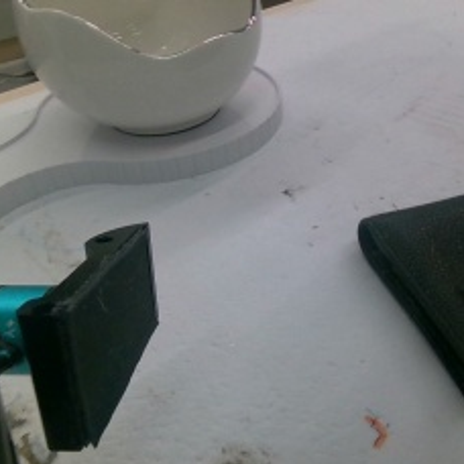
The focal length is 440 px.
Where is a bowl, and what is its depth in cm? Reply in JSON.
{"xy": [145, 62], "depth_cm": 21.4}
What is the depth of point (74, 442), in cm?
7.2
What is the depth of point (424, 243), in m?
0.186
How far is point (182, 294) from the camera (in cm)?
19.0
